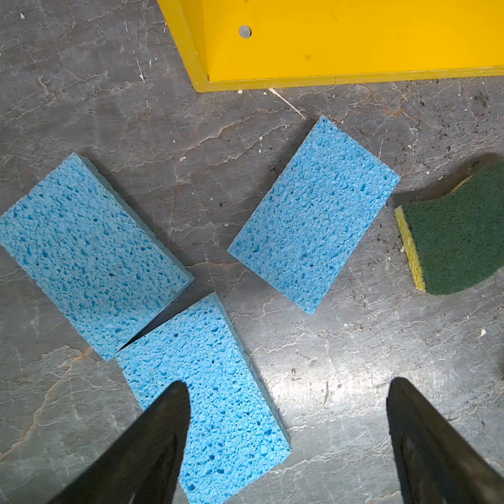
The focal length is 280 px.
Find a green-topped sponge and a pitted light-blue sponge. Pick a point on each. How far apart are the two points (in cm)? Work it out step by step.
Green-topped sponge: at (465, 232), depth ≈ 20.9 cm
Pitted light-blue sponge: at (70, 232), depth ≈ 19.6 cm
Offset in the image plane ≈ 28.3 cm
Depth offset = 20.9 − 19.6 = 1.3 cm
Straight-line distance = √(offset in the image plane² + depth offset²) = √(28.3² + 1.3²) = 28.3 cm
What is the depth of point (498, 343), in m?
0.23
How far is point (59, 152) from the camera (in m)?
0.21
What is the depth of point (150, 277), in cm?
19.8
